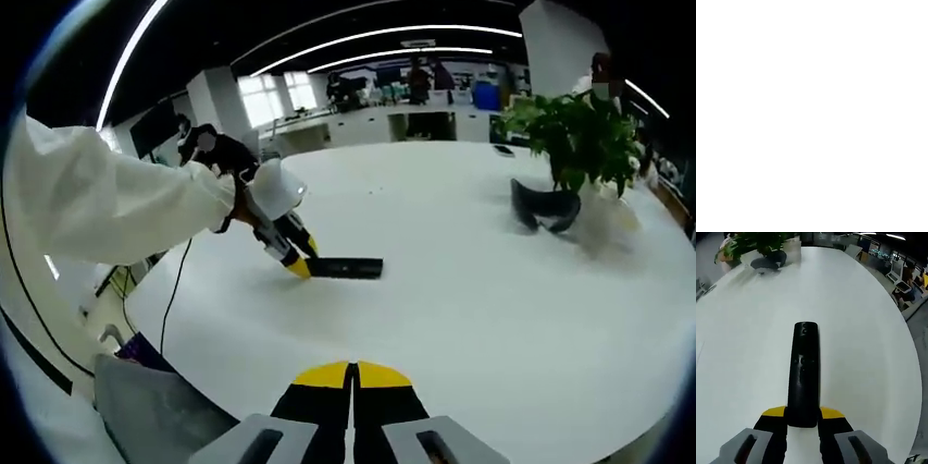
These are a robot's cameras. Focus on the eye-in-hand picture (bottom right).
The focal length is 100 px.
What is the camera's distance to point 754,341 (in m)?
0.16

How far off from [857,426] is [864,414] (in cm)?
2.1

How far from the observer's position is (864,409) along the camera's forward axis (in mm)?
120

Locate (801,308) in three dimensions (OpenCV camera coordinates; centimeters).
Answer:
(-2.1, -8.2, 20.0)

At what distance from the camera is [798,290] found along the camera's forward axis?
232 millimetres

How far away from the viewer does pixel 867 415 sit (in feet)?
0.38

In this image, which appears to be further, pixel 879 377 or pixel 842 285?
pixel 842 285

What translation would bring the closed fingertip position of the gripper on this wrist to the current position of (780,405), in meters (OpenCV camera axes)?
(-0.030, 0.019, 0.001)

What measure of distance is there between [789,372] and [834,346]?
0.08m

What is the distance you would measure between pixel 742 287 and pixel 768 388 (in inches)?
14.71

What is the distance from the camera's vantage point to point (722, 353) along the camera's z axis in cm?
15.0

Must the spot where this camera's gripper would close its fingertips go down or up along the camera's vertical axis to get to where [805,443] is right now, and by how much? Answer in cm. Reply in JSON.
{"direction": "down", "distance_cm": 7.2}

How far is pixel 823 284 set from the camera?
0.823 ft

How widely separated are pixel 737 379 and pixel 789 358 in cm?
9.8

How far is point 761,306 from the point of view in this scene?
0.20 m

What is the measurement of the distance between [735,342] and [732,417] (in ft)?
0.47

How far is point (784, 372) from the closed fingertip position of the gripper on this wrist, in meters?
0.04

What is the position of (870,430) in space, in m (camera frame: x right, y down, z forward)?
(0.099, 0.128, 0.102)

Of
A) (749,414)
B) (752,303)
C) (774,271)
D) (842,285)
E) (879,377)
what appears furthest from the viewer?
(774,271)

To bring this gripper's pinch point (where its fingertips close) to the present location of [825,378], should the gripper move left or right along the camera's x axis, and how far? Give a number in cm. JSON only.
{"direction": "right", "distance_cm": 3.1}

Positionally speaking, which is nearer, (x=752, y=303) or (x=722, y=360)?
(x=722, y=360)

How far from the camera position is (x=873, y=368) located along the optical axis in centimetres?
14.9

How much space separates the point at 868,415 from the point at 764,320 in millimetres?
253

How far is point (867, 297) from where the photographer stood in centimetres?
23.9

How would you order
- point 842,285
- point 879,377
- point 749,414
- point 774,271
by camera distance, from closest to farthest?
point 749,414 → point 879,377 → point 842,285 → point 774,271

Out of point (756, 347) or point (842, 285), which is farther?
point (842, 285)

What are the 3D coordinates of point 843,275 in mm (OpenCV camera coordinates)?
(123, -272, 298)
